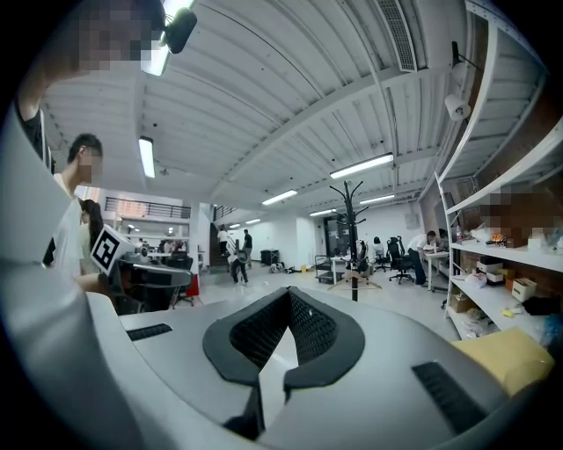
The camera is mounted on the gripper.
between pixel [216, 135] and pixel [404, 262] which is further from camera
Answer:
pixel [404, 262]
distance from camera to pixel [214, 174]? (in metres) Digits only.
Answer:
2.85
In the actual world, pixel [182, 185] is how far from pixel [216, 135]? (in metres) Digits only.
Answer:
2.30
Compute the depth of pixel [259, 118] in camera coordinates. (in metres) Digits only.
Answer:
1.54
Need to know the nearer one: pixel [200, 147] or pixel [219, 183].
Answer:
pixel [200, 147]
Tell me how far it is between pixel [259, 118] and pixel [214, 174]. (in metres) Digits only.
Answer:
1.94
